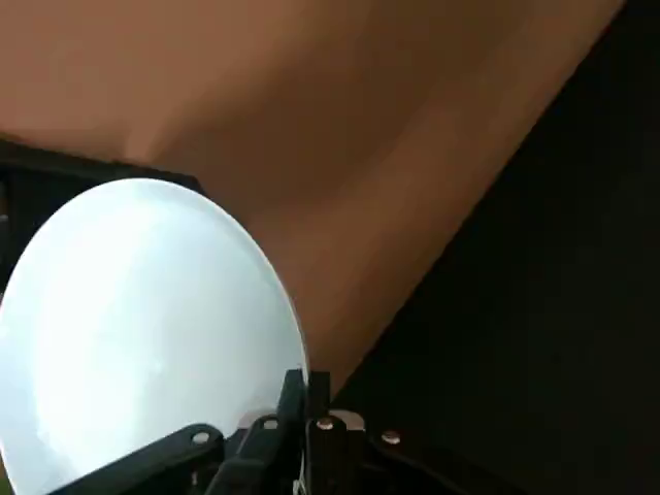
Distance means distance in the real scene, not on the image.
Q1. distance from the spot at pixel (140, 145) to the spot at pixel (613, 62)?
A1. About 0.526 m.

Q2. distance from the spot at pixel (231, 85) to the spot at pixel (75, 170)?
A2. About 0.123 m.

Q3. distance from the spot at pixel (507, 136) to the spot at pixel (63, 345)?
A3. About 0.541 m.

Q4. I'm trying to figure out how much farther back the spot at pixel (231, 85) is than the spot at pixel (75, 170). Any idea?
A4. Depth difference is 0.046 m.

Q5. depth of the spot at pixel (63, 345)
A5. Looks like 0.170 m.

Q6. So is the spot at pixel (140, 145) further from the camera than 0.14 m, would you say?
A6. Yes.

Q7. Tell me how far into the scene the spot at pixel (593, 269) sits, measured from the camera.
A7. Estimated at 0.456 m.

